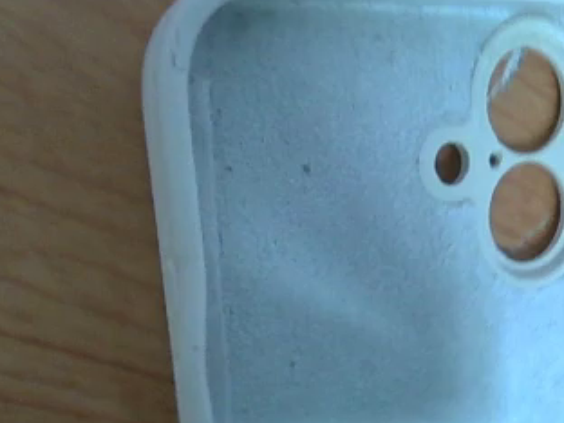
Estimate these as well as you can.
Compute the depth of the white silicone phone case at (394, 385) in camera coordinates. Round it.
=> 10 centimetres.
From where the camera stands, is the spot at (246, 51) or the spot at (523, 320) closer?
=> The spot at (246, 51).
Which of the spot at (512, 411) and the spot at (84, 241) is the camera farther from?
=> The spot at (512, 411).
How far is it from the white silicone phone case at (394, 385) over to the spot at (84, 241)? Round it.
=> 5 centimetres.
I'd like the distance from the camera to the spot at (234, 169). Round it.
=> 9 centimetres.
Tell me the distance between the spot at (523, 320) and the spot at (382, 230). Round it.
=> 3 centimetres.
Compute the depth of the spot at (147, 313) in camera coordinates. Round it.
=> 9 centimetres.
